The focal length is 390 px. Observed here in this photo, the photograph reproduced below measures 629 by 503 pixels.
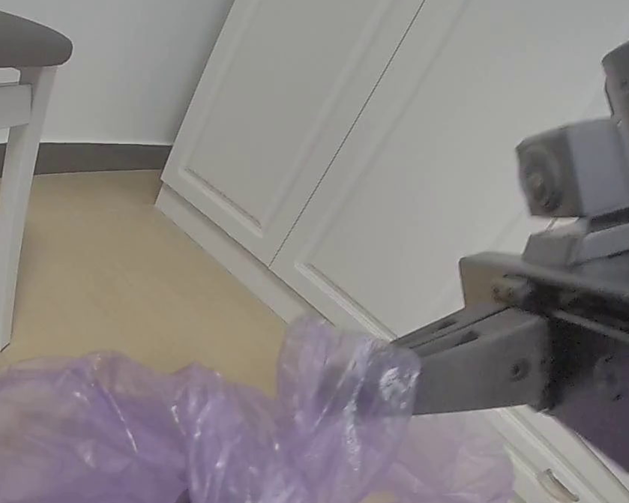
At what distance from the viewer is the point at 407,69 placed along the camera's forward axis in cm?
70.5

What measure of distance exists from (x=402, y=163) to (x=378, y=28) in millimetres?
262

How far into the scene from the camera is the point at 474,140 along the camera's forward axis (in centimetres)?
68.4

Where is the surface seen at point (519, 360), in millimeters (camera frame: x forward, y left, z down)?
(116, -65, 32)

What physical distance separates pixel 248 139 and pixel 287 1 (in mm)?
311

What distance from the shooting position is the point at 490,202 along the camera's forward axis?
69.1cm

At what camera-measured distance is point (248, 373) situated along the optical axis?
2.308 feet

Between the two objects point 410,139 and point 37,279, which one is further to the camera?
point 410,139

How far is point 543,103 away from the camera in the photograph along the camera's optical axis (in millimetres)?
627

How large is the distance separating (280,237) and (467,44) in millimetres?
532

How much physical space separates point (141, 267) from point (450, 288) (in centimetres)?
63.2

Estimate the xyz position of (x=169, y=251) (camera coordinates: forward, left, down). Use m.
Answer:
(0.891, 0.345, -0.003)

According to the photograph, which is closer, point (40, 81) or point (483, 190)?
point (40, 81)

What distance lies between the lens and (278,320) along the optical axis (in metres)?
0.909

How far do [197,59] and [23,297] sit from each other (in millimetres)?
903

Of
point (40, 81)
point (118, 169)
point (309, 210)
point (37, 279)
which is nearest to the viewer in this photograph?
point (40, 81)

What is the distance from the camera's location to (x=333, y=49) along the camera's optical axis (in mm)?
747

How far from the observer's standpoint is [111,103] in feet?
3.056

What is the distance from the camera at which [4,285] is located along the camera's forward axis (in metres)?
0.383

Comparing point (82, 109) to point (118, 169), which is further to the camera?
point (118, 169)

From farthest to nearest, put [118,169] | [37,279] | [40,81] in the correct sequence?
1. [118,169]
2. [37,279]
3. [40,81]

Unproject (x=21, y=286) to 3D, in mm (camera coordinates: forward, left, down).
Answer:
(541, 499, 54)

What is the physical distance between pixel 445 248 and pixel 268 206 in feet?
1.247
